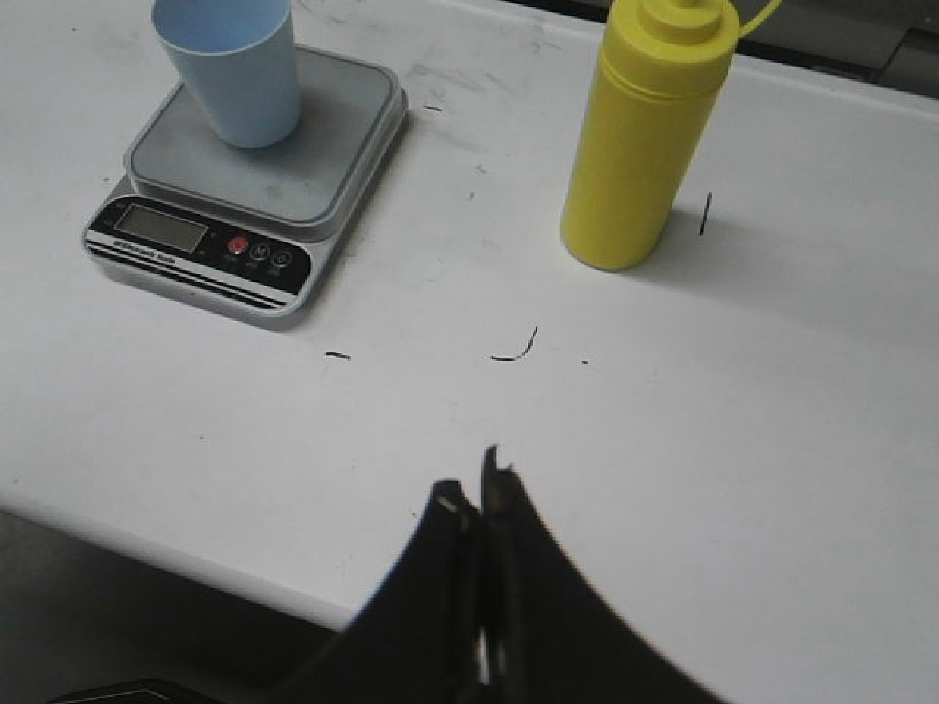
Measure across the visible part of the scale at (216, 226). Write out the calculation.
Actual size ≈ 14.8 cm
Edges: (149, 122), (348, 224)
Size in pixels = √((348 − 149)² + (224 − 122)²) = 224 px
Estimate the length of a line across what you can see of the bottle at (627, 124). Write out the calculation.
Actual size ≈ 5.8 cm
Edges: (585, 113), (695, 143)
Size in pixels = √((695 − 585)² + (143 − 113)²) = 114 px
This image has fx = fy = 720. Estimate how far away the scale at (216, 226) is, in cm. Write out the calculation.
Distance from the camera = focal length × actual size ÷ size in pixels = 720 × 14.8 ÷ 224 = 47.6 cm
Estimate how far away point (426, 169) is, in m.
0.506
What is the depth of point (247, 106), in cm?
42.1
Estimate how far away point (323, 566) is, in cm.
37.3
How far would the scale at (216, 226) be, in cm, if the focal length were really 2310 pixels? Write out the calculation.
Distance from the camera = focal length × actual size ÷ size in pixels = 2310 × 14.8 ÷ 224 = 152.6 cm
